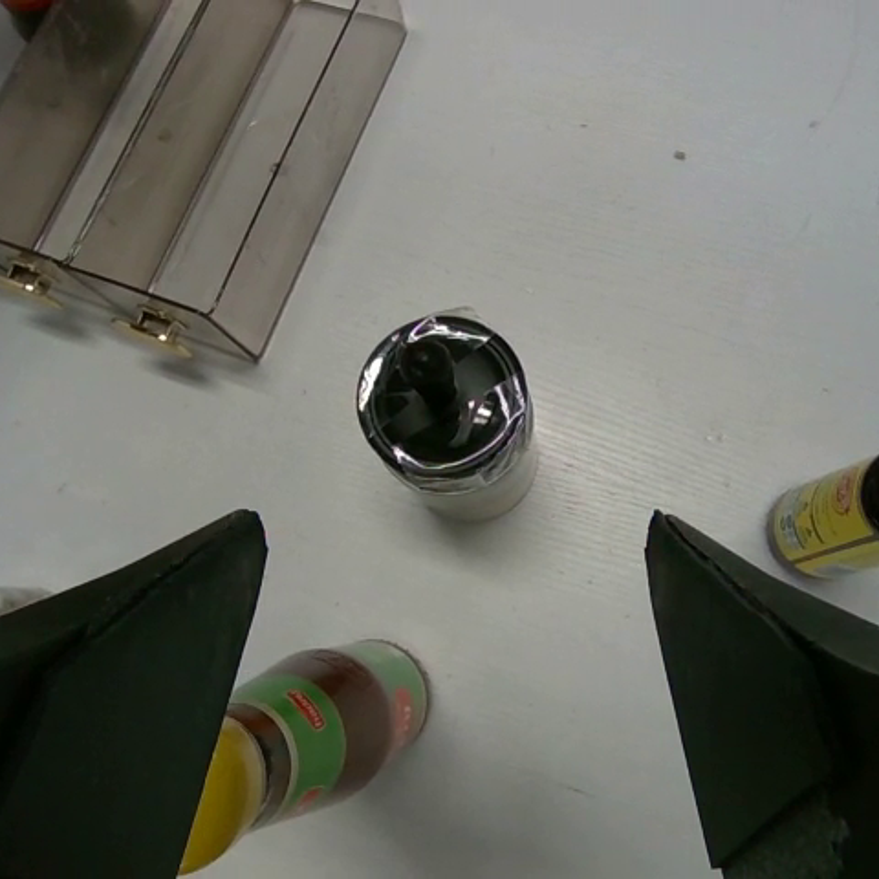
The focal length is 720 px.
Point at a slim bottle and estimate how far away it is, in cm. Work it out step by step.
Position in the image: (319, 724)
Edges: (255, 677), (318, 808)
Size in the image = √((318 - 255)² + (808 - 677)²) = 145 px
Actual size ≈ 4.2 cm
Distance = focal length · actual size / size in the image = 720 · 4.2 / 145 = 20.9 cm
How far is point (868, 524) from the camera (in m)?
0.242
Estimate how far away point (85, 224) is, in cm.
41.3
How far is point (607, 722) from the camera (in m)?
0.328
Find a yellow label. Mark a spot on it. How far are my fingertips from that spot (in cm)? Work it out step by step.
Where the fingertips would meet: pixel (454, 530), depth ≈ 14.9 cm
Yellow label: pixel (823, 535), depth ≈ 27.7 cm
Ahead = object depth - fingertip depth = 27.7 - 14.9 = 12.8 cm
Right of the fingertips ≈ 13.8 cm
Down from the fingertips ≈ 1.6 cm
Total distance = √(ahead² + right² + down²) = √(12.8² + 13.8² + 1.6²) = 18.9 cm
